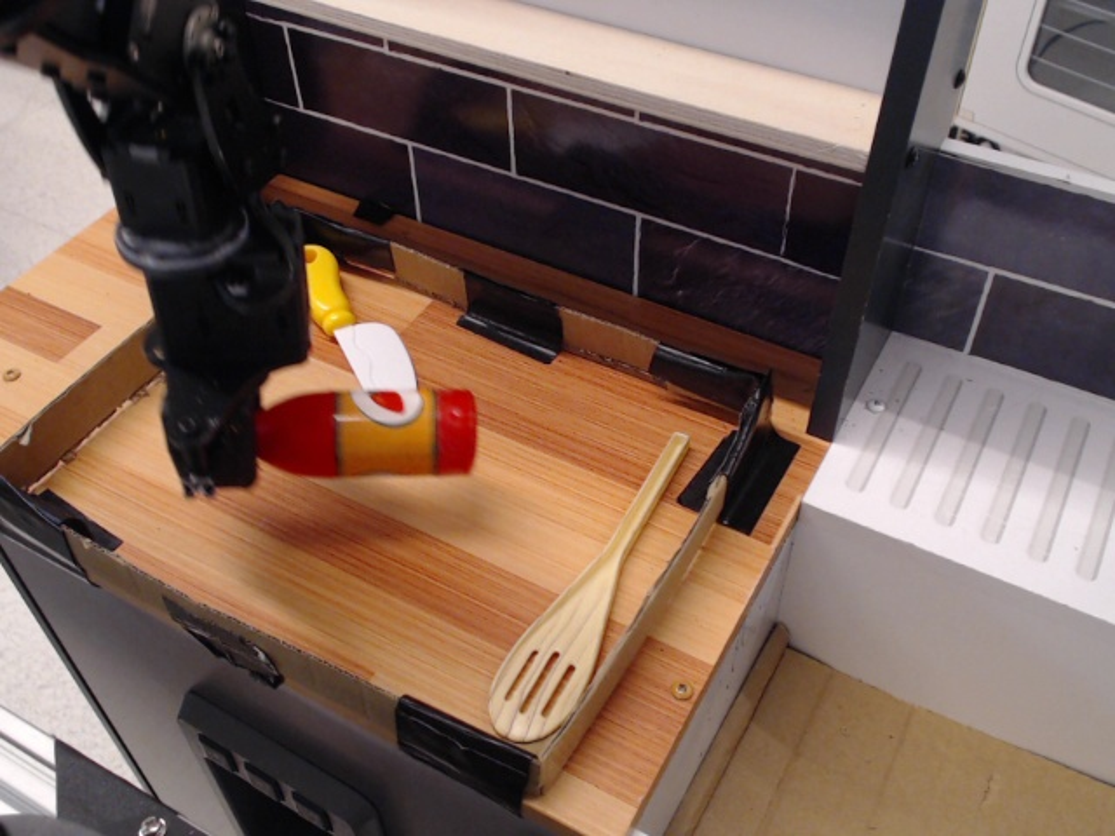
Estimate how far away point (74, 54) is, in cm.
23.7
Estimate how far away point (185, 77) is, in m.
0.271
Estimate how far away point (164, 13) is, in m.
0.256
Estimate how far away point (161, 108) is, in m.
0.283
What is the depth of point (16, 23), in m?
0.209
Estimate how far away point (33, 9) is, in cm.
20.8
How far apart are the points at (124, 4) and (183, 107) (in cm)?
3.0
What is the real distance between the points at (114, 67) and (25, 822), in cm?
17.9
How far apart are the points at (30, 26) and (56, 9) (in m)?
0.010
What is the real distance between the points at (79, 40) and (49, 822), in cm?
18.2
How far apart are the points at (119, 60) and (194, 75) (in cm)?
3.1
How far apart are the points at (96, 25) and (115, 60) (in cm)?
0.8
